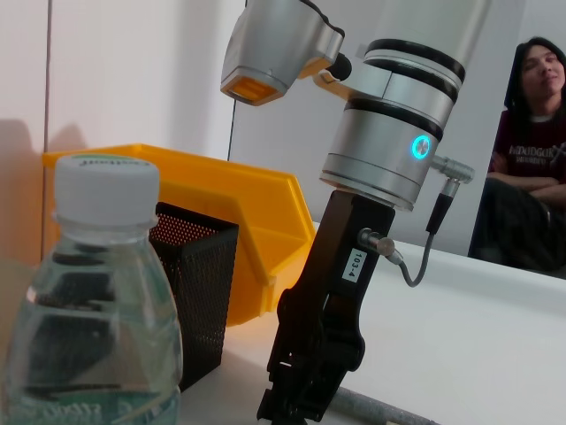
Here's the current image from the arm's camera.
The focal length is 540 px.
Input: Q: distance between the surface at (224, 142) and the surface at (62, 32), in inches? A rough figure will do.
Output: 15 inches
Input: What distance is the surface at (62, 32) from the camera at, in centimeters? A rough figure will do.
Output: 49 centimeters
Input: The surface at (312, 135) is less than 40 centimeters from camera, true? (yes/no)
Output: no
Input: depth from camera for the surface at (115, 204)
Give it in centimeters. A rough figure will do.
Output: 17 centimeters
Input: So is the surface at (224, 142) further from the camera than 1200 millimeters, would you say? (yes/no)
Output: no
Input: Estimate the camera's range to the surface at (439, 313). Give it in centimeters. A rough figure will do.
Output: 56 centimeters
